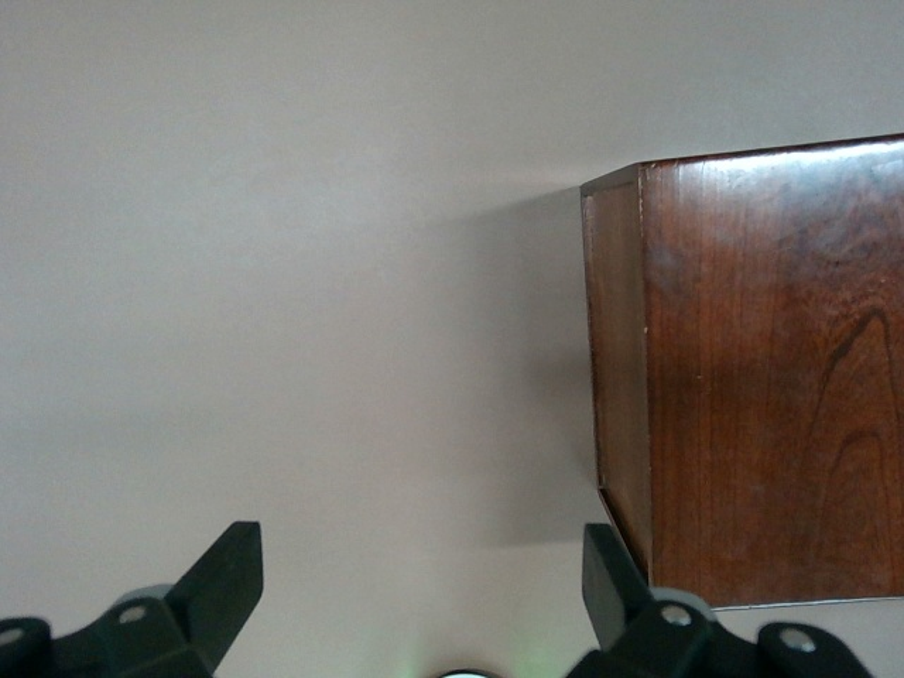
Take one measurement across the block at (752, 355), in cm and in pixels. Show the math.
True span ≈ 33.8 cm
Opposite edges: (741, 153), (767, 601)
Span in pixels = √((767 − 741)² + (601 − 153)²) = 449 px
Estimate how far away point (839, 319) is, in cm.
37.7
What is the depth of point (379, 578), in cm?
67.2
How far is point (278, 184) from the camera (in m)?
0.580
